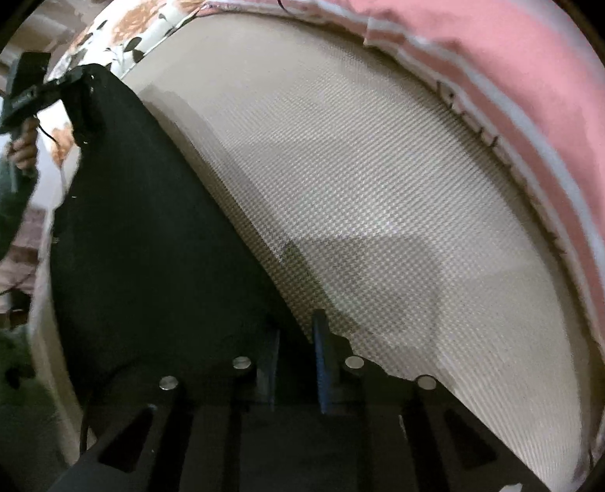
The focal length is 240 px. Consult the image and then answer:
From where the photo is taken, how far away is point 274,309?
12.6 cm

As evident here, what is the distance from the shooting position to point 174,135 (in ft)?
0.616

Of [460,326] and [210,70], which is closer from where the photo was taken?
[460,326]

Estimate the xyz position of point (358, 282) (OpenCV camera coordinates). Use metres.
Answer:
(0.029, 0.018, 0.120)

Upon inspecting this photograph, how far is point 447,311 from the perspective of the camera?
0.340ft

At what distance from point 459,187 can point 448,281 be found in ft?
0.175

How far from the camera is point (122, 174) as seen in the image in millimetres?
146

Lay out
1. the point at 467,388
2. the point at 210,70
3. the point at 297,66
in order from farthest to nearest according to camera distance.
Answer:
1. the point at 210,70
2. the point at 297,66
3. the point at 467,388

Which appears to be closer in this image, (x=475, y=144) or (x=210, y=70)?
(x=475, y=144)

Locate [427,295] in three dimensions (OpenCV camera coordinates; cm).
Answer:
(6.3, 2.5, 10.8)

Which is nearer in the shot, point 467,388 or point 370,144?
point 467,388

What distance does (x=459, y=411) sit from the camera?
1.91 inches

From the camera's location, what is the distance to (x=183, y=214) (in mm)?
139

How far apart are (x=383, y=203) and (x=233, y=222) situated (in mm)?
90

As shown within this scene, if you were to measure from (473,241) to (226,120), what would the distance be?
7.59 inches

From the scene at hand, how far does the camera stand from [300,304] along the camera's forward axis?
0.413 feet

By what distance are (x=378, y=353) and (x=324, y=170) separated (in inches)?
4.13

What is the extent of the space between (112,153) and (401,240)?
23.2 centimetres

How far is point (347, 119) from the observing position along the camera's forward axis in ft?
0.456

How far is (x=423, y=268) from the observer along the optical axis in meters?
0.112

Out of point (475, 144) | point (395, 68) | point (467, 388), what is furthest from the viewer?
point (395, 68)

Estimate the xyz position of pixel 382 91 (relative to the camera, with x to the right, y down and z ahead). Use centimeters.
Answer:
(5.6, -10.8, 13.6)

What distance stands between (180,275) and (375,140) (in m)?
0.143
